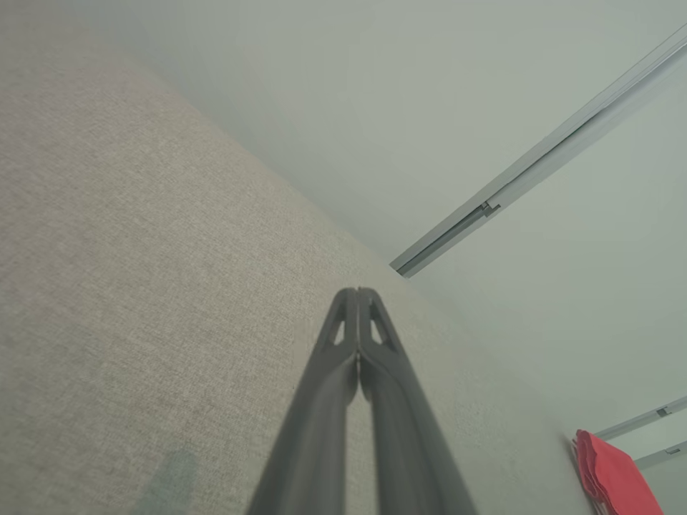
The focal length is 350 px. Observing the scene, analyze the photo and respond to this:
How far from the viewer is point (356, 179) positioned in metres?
0.682

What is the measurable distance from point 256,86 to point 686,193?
0.836 m

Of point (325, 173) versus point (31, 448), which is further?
point (325, 173)

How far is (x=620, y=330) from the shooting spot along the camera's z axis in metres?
0.842

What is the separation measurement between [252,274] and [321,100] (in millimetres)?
437

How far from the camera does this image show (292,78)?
57.8cm

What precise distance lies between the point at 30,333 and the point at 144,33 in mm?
576

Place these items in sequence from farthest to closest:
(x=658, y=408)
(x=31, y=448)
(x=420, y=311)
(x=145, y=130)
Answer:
(x=658, y=408) > (x=420, y=311) > (x=145, y=130) > (x=31, y=448)

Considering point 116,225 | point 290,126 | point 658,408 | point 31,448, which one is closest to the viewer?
point 31,448

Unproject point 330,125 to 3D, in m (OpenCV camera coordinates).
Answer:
(-0.024, -0.233, 0.623)

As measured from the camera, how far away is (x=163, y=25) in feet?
1.760

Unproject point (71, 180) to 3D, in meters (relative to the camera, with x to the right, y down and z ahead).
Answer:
(-0.158, -0.045, 0.208)

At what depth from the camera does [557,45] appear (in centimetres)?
52.3

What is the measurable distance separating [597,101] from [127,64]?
0.688 m

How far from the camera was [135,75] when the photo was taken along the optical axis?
337mm

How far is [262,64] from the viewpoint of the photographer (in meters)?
0.566

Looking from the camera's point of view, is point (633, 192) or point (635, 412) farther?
point (635, 412)

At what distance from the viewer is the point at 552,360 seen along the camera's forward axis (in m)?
0.928

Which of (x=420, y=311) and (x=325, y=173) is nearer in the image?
(x=420, y=311)

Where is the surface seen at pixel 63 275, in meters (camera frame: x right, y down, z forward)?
(-0.135, 0.008, 0.174)

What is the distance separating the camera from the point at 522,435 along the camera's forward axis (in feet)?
1.401

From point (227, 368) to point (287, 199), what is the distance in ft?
0.721

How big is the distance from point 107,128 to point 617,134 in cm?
76.4
